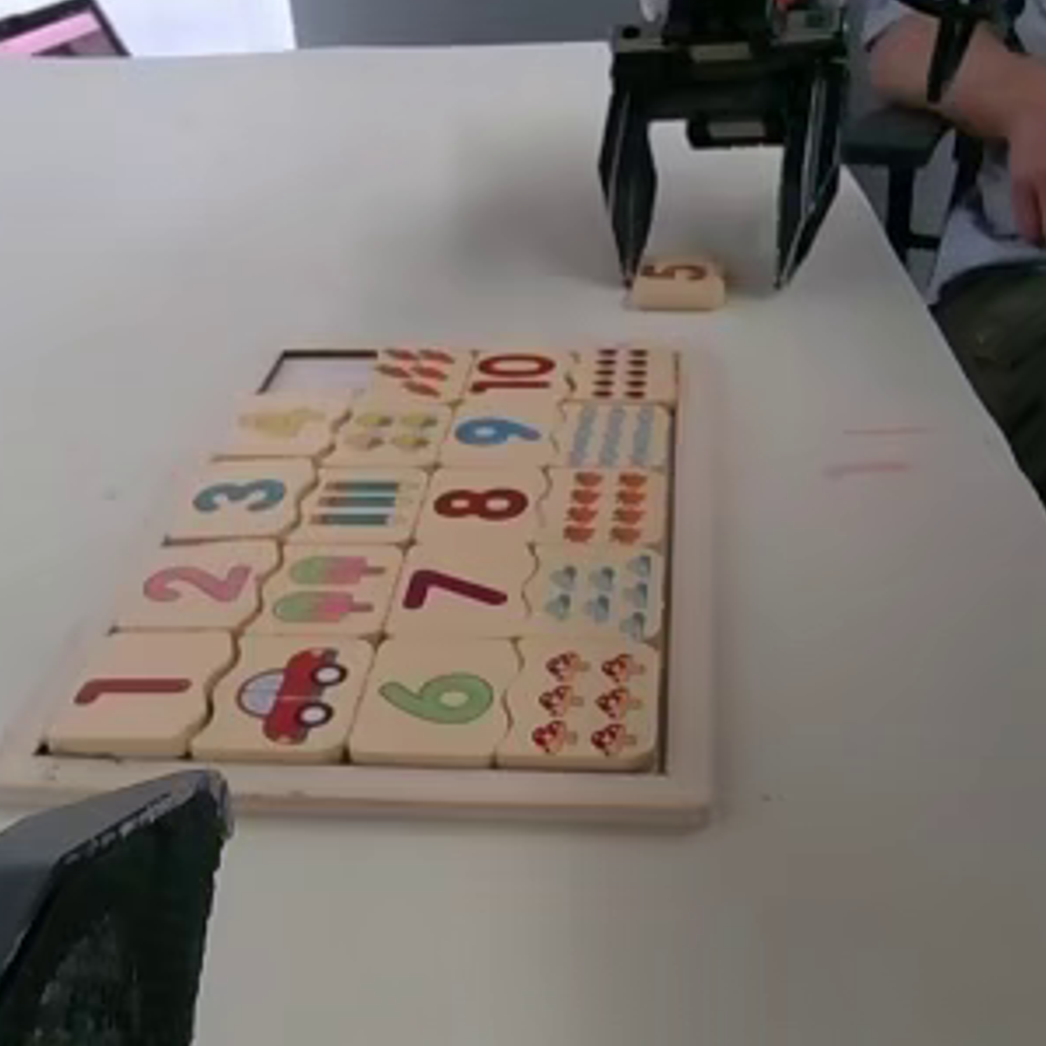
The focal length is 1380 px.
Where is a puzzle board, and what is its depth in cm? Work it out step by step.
Position in the image: (418, 596)
Edges: (113, 585), (711, 585)
Apparent size = 711 − 113 = 598 px
True size ≈ 12.8 cm
Depth = focal length × true size ÷ apparent size = 1380 × 12.8 ÷ 598 = 29.5 cm
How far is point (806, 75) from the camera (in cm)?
43.1
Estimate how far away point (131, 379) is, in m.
0.392
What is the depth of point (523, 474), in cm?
33.1
